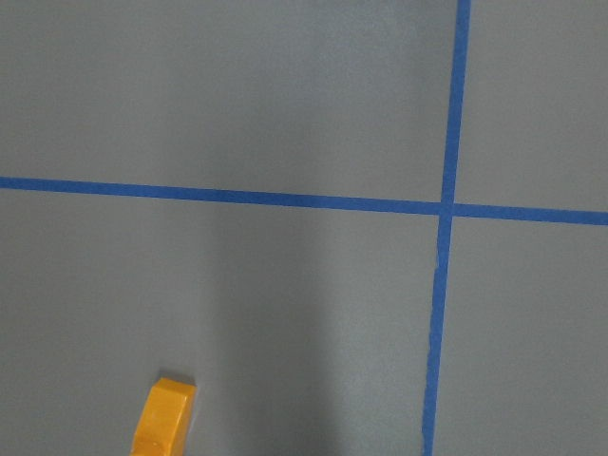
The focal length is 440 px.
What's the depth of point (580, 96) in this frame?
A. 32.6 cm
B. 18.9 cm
A
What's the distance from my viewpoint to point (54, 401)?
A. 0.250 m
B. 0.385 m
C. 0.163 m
B
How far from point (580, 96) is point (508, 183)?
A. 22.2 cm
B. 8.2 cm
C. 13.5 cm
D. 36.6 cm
B
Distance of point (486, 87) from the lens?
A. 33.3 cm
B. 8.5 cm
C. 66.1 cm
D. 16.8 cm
A
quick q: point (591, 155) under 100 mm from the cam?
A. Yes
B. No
B
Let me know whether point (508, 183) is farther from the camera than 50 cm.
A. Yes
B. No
B
